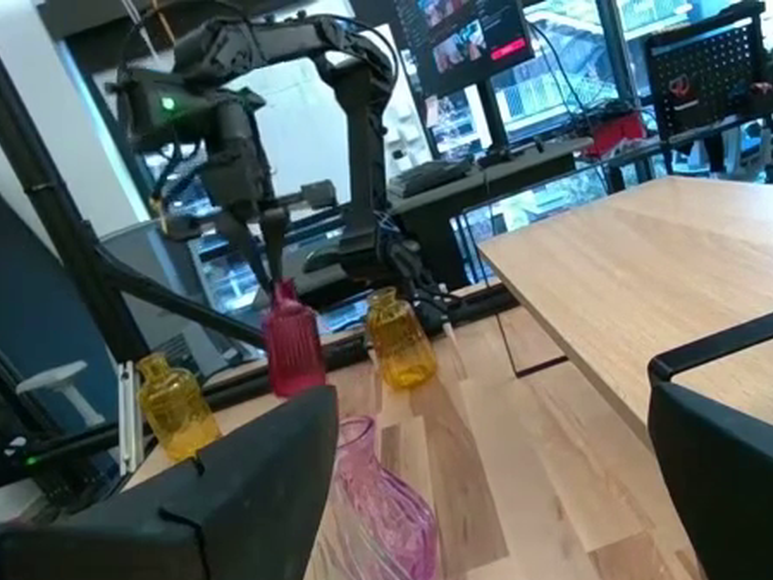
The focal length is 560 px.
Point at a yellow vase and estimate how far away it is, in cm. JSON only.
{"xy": [169, 396], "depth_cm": 62.1}
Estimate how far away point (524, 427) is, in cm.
48.4
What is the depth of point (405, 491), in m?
0.446
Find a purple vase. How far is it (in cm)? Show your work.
Location: (391, 508)
Edges: (360, 521), (410, 489)
Span in the image = sqrt((410 - 360)^2 + (521 - 489)^2) = 59 px
Real span ≈ 4.5 cm
Distance from the camera = focal length * real span / span in the image = 560 * 4.5 / 59 = 42.7 cm
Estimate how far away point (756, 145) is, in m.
3.399
